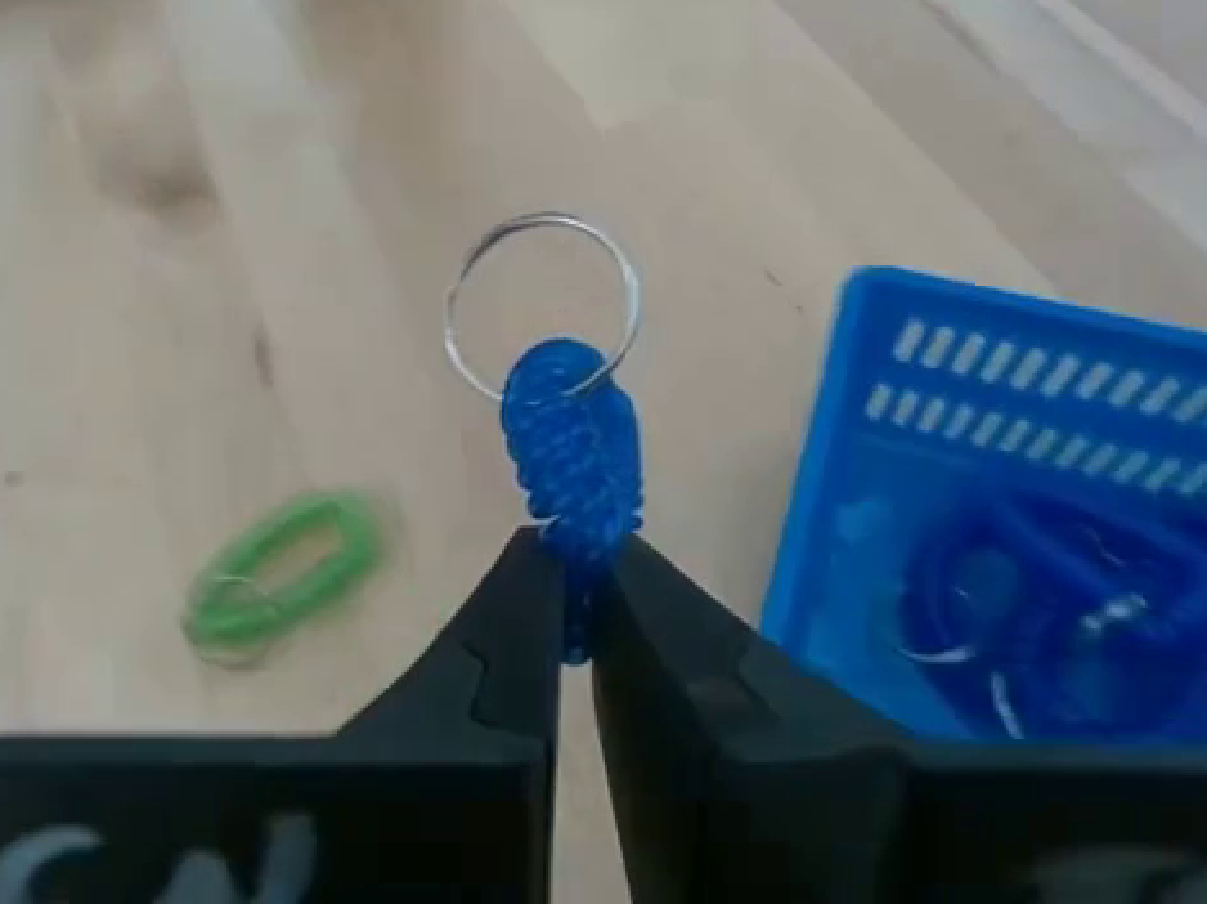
[request] What is the real-world size of the light green spring keychain at <240, 616> at its longest in cm? Format: JSON
[reply] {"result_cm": 6}
[request] i need the depth for the blue tray at <997, 387>
In cm, please. Format: JSON
[reply] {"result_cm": 21}
[request] What's the camera depth reading for the light green spring keychain at <240, 616> in cm? Format: JSON
[reply] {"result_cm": 23}
